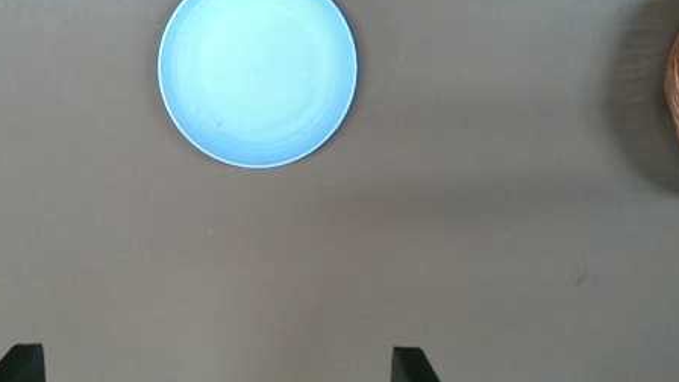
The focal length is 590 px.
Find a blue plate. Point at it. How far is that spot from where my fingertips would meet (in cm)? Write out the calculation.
Where the fingertips would meet: at (218, 381), depth ≈ 16.4 cm
Blue plate: at (258, 61), depth ≈ 60.5 cm
Forward = object depth − fingertip depth = 60.5 − 16.4 = 44.1 cm
Right of the fingertips ≈ 1.4 cm
Down from the fingertips ≈ -16.3 cm
Distance = √(forward² + right² + down²) = √(44.1² + 1.4² + (-16.3)²) = 47.0 cm
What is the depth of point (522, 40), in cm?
59.3
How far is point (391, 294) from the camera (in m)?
0.657
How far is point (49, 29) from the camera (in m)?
0.609
